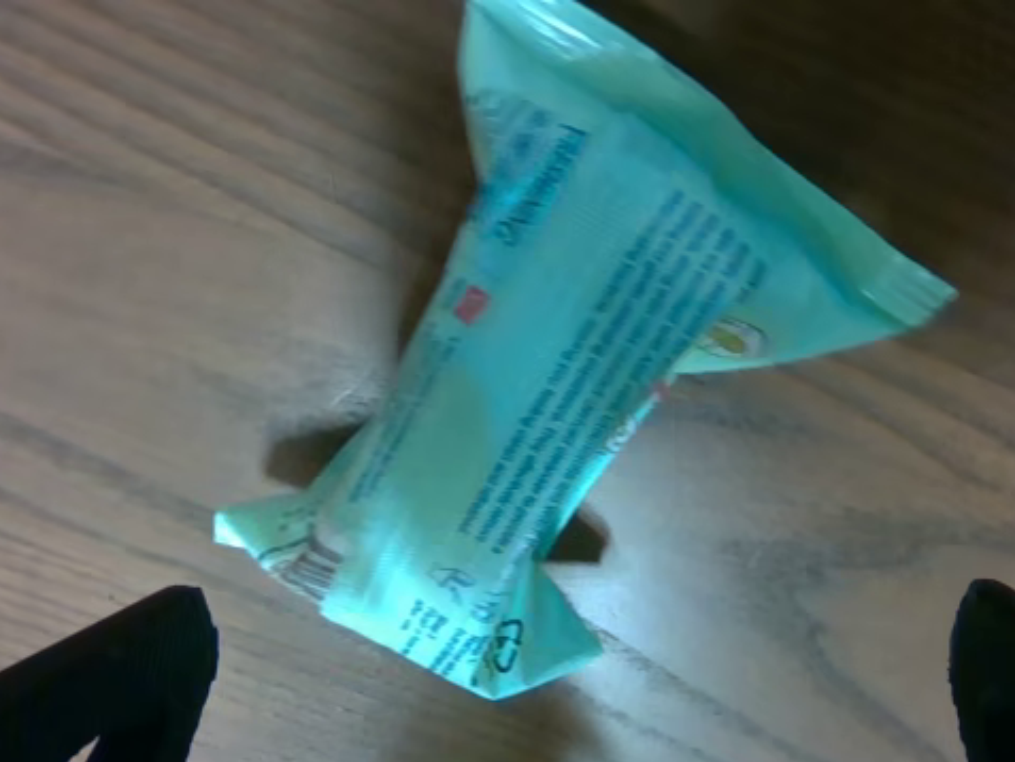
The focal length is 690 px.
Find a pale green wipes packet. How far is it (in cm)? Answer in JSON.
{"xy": [658, 258], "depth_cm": 9.6}
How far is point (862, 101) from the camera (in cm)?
12.2
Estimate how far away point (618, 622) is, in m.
0.160
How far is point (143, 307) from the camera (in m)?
0.146
